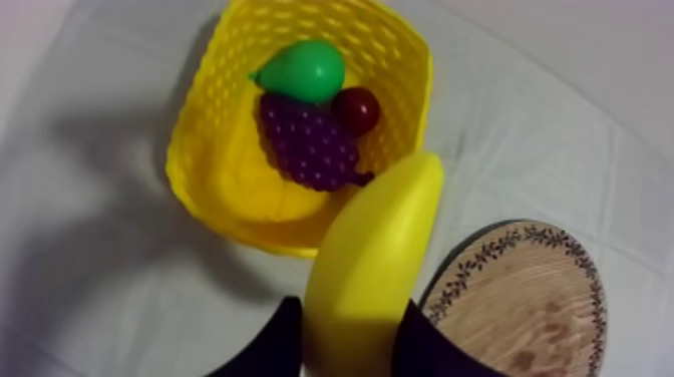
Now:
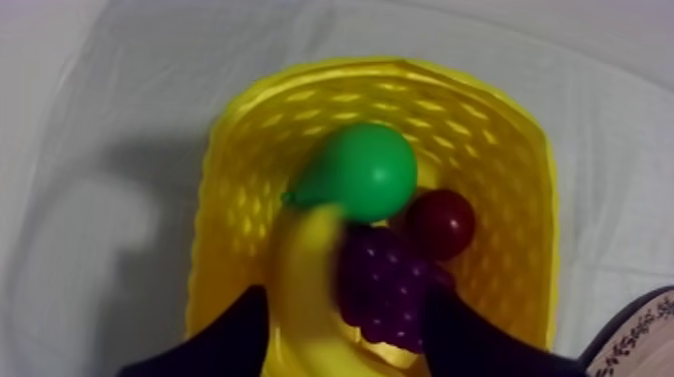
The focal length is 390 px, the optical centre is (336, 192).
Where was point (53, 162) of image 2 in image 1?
[73, 30]
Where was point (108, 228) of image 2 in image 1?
[111, 81]
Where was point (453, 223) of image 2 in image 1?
[363, 108]
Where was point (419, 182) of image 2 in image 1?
[346, 83]
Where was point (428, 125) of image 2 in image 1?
[359, 42]
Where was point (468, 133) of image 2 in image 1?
[384, 50]
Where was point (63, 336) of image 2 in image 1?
[48, 163]
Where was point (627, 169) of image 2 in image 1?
[511, 123]
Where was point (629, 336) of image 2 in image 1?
[497, 243]
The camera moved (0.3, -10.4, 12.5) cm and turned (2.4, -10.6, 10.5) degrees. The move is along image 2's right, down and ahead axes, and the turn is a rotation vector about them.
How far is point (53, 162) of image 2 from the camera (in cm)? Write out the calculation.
Match in image 1: (73, 30)
Lens distortion: too large to triangulate
Depth by eye ≈ 33.3 cm
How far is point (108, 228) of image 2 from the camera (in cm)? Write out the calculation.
Match in image 1: (111, 81)
Lens distortion: too large to triangulate
Depth by eye ≈ 31.6 cm
